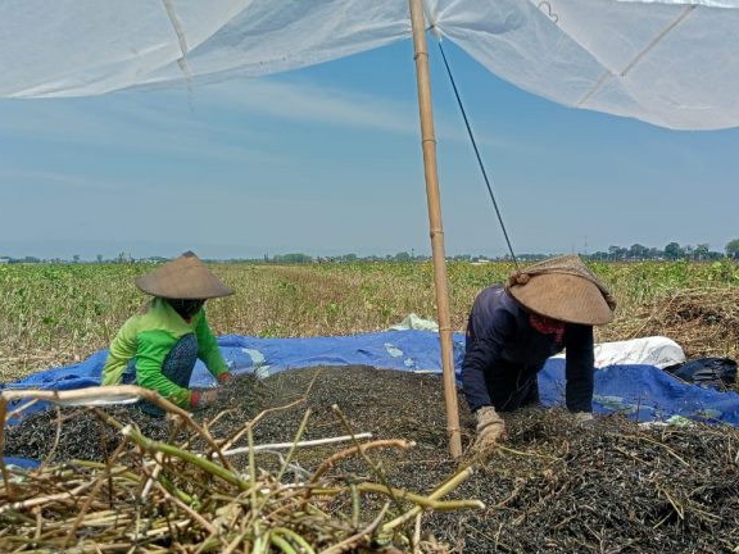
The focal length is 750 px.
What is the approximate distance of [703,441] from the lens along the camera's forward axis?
2536 millimetres

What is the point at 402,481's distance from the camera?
267 centimetres

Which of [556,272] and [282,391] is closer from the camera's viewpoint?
[556,272]

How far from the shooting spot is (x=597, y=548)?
216 centimetres

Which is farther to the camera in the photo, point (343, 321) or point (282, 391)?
point (343, 321)

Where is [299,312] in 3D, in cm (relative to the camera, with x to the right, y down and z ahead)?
(-80, 41, 871)

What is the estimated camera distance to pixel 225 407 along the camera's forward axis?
3.79m

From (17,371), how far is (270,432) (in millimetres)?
2941

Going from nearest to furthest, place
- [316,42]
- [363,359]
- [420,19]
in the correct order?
[420,19] → [316,42] → [363,359]

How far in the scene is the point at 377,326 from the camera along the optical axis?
8.16 metres

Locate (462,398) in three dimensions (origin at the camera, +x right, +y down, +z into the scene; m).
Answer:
(0.50, 0.65, 4.04)

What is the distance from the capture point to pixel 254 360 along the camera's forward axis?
204 inches

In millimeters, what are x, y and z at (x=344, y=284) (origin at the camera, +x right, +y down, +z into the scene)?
(-519, 149, 15734)

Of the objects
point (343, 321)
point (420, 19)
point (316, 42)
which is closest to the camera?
point (420, 19)

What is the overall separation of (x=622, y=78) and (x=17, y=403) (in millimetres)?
3572

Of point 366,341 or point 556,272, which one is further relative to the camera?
point 366,341

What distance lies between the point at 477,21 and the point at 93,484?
2967 millimetres

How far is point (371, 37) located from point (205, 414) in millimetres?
2023

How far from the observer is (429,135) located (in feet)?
9.83

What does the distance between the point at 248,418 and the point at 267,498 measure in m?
2.85

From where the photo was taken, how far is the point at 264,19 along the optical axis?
343 centimetres

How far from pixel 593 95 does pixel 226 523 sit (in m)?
3.68

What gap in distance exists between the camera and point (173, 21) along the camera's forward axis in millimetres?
3272
